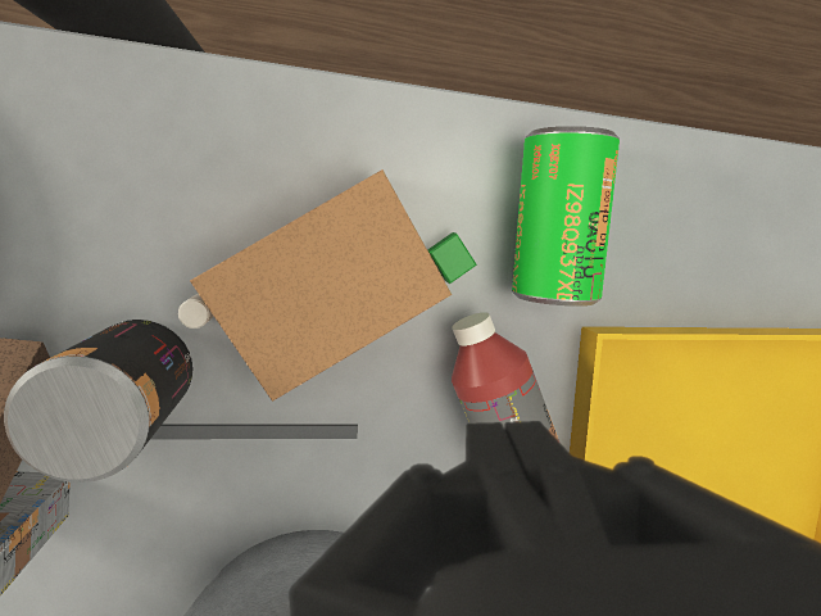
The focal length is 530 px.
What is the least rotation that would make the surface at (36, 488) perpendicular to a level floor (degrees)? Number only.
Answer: 0
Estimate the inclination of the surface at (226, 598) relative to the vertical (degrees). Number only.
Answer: 7
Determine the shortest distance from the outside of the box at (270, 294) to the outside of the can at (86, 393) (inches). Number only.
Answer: 1.8
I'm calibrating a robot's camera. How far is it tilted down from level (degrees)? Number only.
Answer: 76
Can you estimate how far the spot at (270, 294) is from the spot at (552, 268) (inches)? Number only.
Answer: 7.6
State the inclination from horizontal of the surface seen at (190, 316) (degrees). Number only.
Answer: 0
